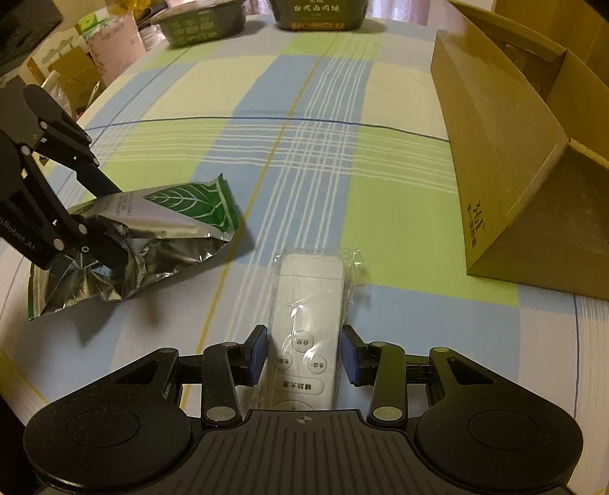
The camera is separated from the point at (139, 51) by 0.872 m.
The z-distance from the camera to the checked cloth at (312, 159) is 0.239 m.
Of the point at (158, 379) and the wrapped remote at (308, 304), the lower depth value goes to the point at (158, 379).
Of the point at (62, 337) and the point at (494, 78), the more distant from the viewpoint is the point at (62, 337).
The camera sees the point at (225, 446) at a depth of 0.046 m.
Of the point at (271, 174) and the point at (515, 124), the one with the larger depth is the point at (271, 174).
